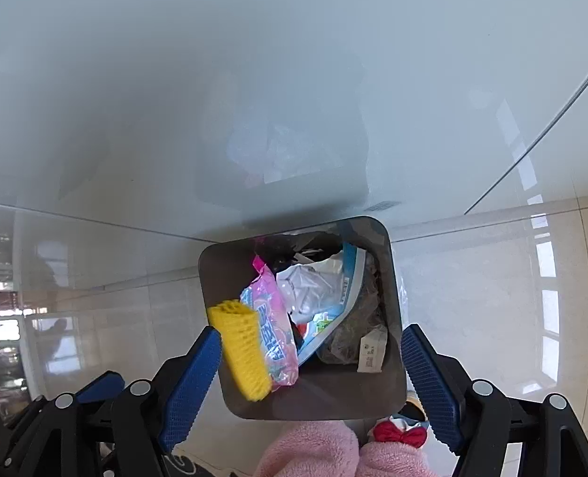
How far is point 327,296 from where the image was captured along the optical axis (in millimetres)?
337

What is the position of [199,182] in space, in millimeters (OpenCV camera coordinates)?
(-65, -39, 191)

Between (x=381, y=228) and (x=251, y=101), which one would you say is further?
(x=381, y=228)

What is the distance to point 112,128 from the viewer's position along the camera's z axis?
0.106m

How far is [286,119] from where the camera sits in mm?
132

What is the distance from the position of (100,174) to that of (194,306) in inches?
24.18

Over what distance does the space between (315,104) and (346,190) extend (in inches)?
5.46

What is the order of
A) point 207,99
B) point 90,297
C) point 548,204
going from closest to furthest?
point 207,99 → point 548,204 → point 90,297

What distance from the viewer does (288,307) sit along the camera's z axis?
0.332 metres

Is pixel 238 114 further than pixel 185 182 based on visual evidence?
No

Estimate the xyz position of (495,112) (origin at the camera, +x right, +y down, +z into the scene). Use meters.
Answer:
(0.116, -0.076, 0.127)

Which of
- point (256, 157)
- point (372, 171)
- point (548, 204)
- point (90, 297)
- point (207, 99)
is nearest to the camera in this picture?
point (207, 99)

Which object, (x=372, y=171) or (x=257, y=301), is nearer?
(x=372, y=171)

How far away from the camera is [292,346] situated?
332mm

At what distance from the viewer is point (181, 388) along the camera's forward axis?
0.260 ft

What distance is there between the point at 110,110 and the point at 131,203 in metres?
0.117

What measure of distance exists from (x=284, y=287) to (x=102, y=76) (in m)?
0.287

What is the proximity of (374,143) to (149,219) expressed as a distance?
0.678 feet

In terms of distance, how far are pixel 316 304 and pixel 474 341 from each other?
379 mm

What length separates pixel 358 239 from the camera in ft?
1.040

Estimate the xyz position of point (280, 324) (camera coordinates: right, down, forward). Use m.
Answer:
(-0.016, 0.100, 0.326)

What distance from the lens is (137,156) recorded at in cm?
13.6

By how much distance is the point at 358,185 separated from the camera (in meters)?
0.246
